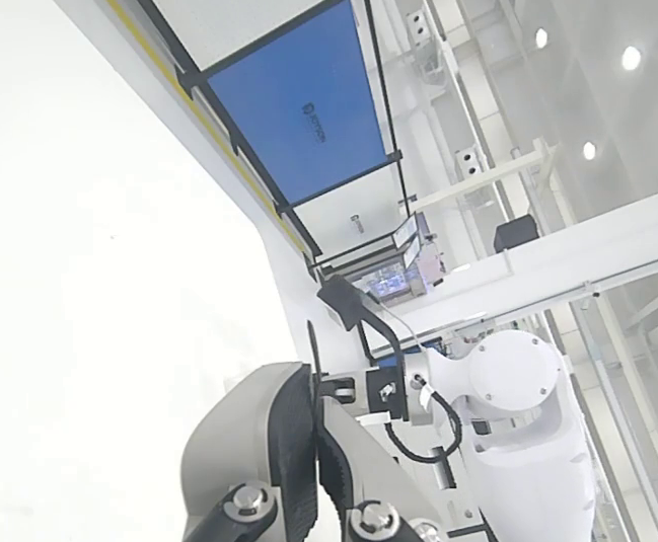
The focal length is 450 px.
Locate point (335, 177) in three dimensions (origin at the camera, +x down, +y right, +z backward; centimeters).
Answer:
(-45.1, 2.4, -259.2)

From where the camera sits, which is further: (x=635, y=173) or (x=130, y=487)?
(x=635, y=173)

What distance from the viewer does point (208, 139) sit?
2.176 meters

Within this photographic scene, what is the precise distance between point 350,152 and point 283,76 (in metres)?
0.560

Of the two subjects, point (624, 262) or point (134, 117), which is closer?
point (134, 117)

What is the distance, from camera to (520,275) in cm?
312.8

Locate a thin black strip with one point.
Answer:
[315,359]

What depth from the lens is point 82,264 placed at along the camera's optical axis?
31.2cm

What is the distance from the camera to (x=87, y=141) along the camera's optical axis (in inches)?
14.90

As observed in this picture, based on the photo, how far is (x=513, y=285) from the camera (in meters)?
3.132

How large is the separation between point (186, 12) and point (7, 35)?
1611 millimetres

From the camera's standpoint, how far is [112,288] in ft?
1.094

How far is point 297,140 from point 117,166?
1.970 meters

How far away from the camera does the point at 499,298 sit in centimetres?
314.5

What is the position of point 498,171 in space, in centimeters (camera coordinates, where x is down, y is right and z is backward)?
(-76.5, 143.7, -425.3)

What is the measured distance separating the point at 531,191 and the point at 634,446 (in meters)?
2.484

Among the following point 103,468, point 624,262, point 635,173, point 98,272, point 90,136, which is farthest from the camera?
point 635,173

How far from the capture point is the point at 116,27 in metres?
1.675
